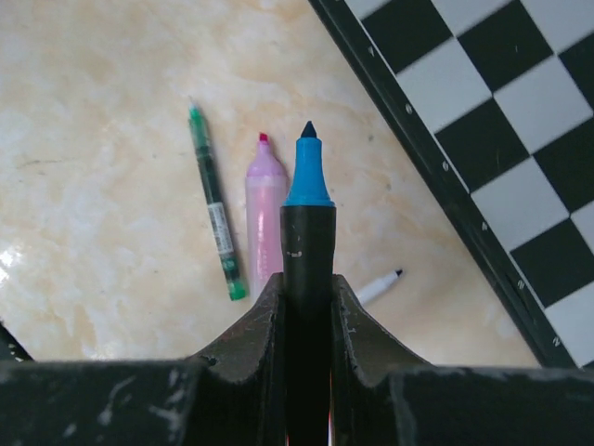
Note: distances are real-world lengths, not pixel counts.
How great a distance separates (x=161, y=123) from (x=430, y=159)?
0.162 metres

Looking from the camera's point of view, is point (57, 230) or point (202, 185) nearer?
point (202, 185)

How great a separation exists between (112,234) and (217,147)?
8.8 centimetres

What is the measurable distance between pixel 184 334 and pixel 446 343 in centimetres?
16.1

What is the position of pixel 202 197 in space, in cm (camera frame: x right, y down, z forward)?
(-5.7, -1.6, 25.0)

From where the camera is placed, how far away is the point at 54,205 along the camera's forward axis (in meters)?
0.268

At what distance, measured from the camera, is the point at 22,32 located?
0.264m

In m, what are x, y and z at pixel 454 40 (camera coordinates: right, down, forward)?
(0.080, -0.093, 0.200)

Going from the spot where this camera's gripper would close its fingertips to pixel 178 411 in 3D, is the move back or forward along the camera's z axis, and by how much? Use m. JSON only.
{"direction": "back", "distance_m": 0.115}

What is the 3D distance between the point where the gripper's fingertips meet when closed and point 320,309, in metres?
0.036

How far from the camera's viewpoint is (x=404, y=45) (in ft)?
0.670

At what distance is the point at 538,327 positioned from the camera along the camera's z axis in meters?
0.201

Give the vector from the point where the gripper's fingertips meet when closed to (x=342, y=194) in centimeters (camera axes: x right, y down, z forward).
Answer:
(2.1, -3.8, 8.6)

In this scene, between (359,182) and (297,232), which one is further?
(359,182)

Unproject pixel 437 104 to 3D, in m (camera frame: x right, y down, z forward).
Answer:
(0.073, -0.061, 0.203)

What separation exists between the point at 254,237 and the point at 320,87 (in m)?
0.095

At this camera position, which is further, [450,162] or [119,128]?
[119,128]

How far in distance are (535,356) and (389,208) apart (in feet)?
0.362

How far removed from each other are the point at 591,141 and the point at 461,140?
6.4 cm

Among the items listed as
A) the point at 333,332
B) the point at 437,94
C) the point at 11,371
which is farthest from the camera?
the point at 437,94

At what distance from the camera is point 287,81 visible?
237 mm

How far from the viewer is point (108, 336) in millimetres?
267

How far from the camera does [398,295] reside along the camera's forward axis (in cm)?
23.2

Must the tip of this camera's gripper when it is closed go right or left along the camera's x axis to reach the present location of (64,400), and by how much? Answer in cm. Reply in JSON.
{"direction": "left", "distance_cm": 2.4}

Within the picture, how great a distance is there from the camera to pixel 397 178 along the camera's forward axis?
0.750 ft

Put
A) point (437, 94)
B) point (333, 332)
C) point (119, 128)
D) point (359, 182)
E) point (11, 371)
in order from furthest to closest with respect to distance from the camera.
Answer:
point (119, 128), point (359, 182), point (437, 94), point (333, 332), point (11, 371)

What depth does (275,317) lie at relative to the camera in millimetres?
99
